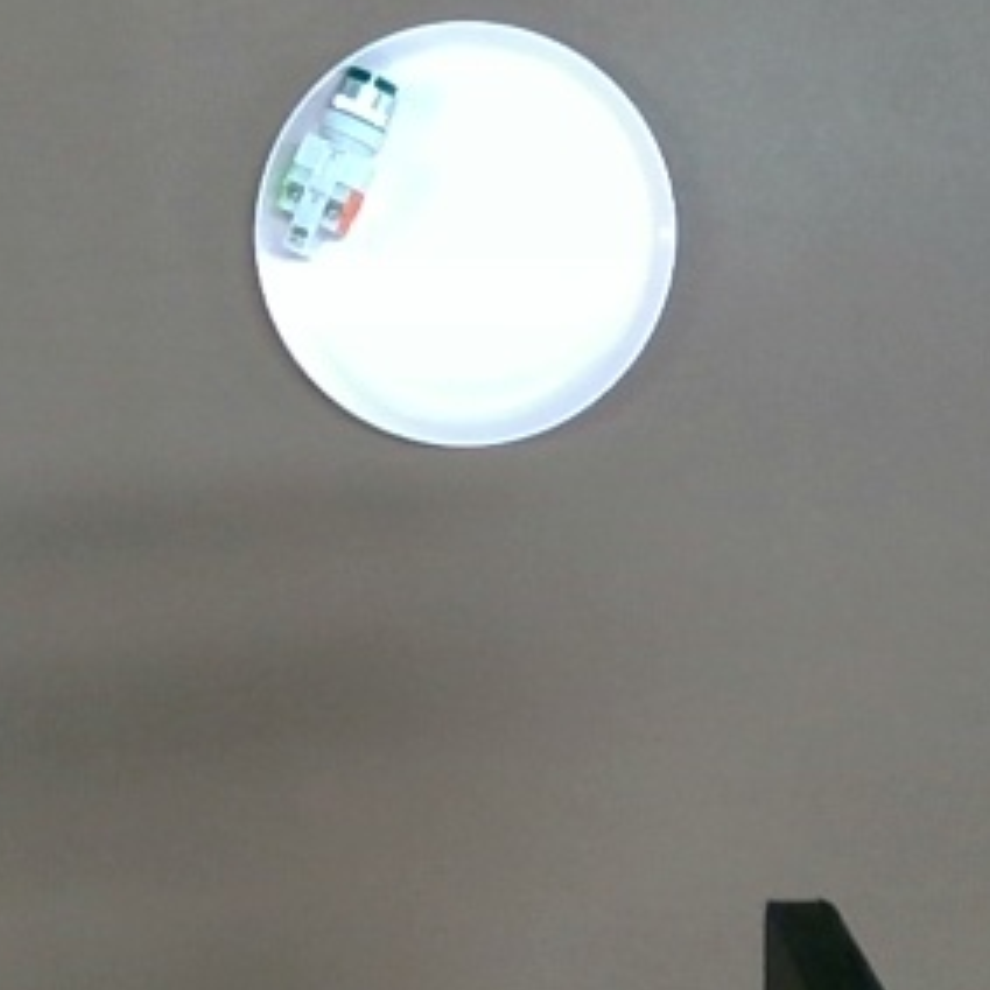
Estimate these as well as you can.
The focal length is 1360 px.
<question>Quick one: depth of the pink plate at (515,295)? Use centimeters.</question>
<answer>~60.9 cm</answer>
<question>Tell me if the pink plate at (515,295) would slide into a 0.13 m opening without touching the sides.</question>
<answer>no</answer>
